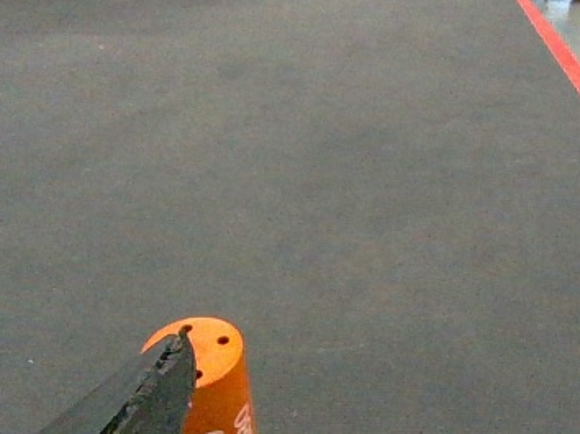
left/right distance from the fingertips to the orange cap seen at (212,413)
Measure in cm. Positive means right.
-8.5
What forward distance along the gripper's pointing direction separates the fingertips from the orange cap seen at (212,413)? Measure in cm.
12.0
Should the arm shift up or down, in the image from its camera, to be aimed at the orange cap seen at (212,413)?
down
